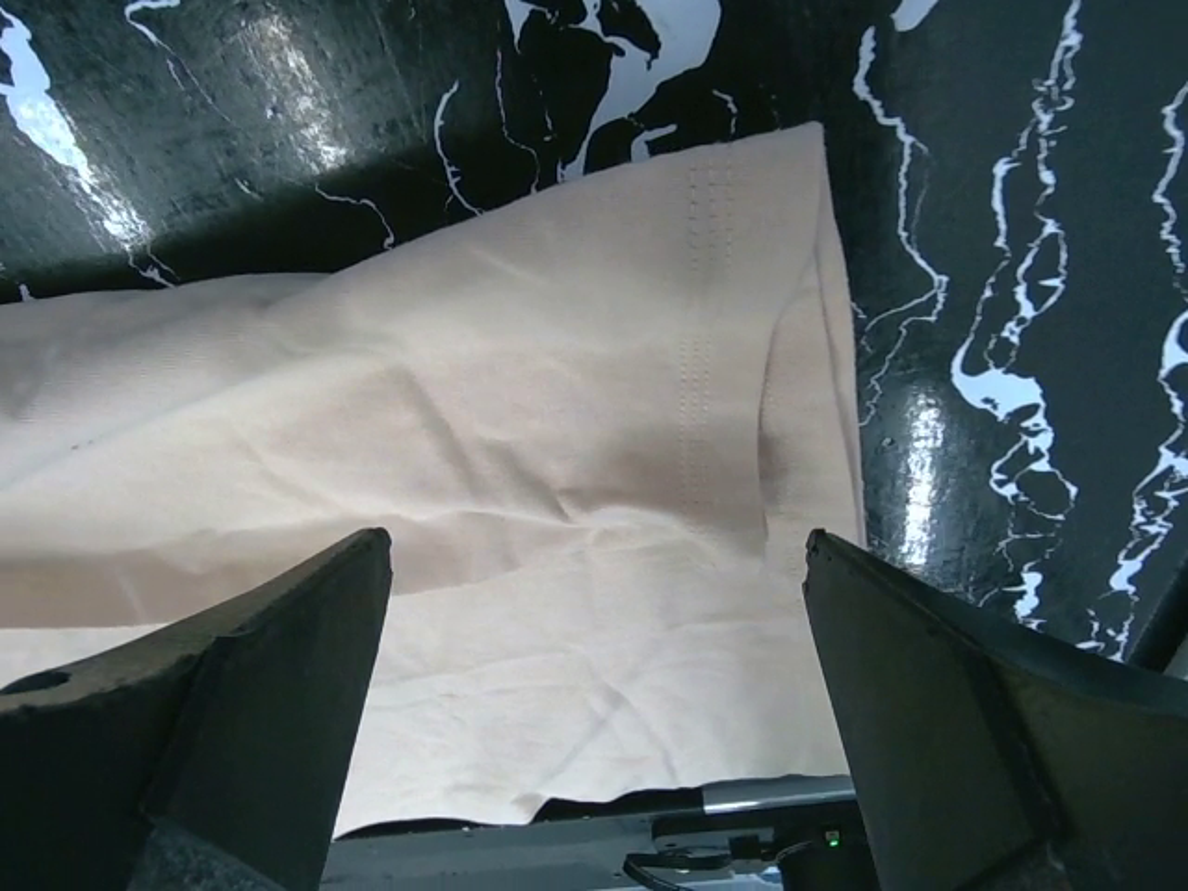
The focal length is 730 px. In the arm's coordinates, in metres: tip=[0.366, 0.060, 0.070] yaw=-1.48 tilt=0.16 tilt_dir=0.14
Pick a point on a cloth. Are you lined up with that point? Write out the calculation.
Cloth: pixel (583, 394)
Where the gripper would land: (595, 379)
Gap right in the image ≈ -0.004 m
Gap up in the image ≈ -0.006 m
Image right, in the arm's axes = (cos(yaw), sin(yaw)) = (cos(-1.48), sin(-1.48)) = (0.091, -0.996)
Image up, in the arm's axes = (-sin(yaw), cos(yaw)) = (0.996, 0.091)
Move = gap right * image right + gap up * image up = -0.004 * (0.091, -0.996) + (-0.006) * (0.996, 0.091) = (-0.006, 0.003) m
Goal = tip + move = (0.366, 0.060) + (-0.006, 0.003) = (0.360, 0.063) m
Distance to move = sqrt((-0.006)^2 + 0.003^2) = 0.007 m
Lined up (within 0.02 m)? 0.007 < 0.02, so yes
